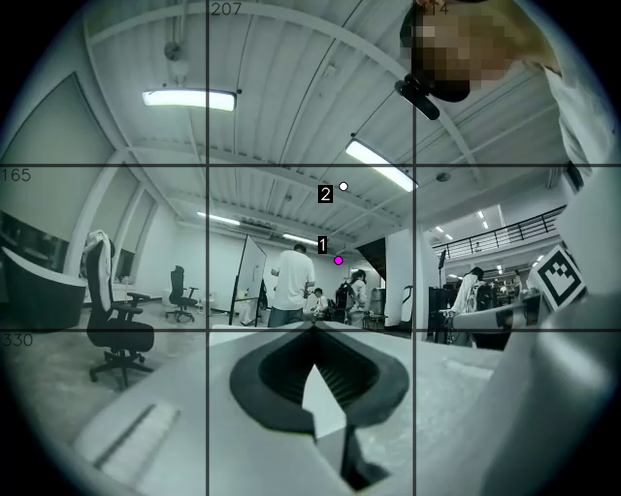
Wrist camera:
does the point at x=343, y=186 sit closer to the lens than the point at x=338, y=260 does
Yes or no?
yes

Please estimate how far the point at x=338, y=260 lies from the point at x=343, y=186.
approx 335 cm

